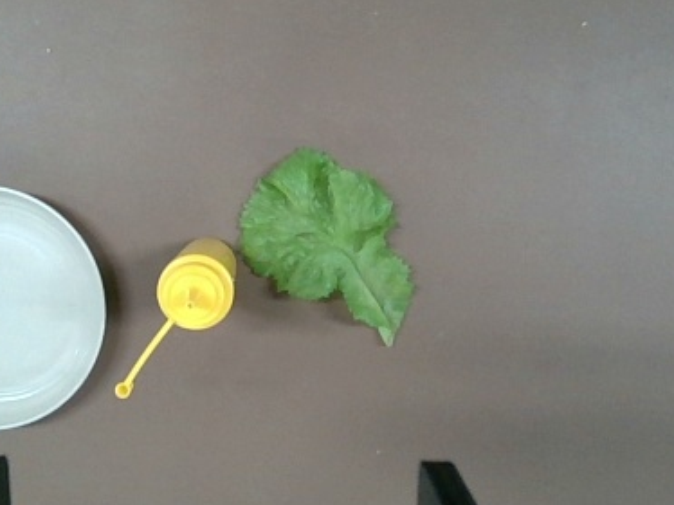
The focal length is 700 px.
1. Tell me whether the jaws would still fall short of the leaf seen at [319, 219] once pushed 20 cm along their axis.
yes
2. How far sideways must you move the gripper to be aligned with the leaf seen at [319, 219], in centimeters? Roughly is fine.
right by 6
